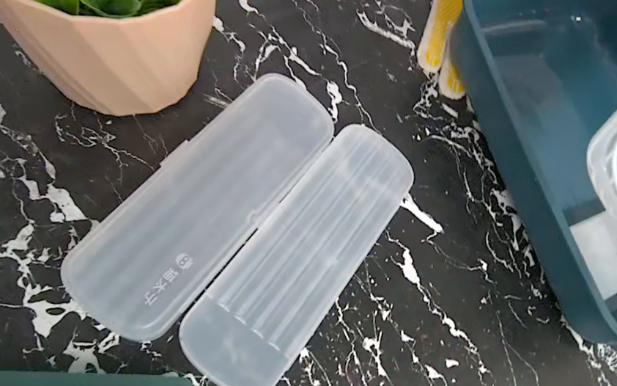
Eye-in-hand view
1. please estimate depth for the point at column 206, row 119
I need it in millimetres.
Close to 423 mm.
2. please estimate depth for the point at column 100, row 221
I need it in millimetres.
Close to 379 mm.
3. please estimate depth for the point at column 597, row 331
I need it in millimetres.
Close to 347 mm.
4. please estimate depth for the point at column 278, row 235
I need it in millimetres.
Close to 380 mm.
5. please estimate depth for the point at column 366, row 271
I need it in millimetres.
Close to 396 mm.
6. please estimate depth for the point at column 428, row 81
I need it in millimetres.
Close to 476 mm.
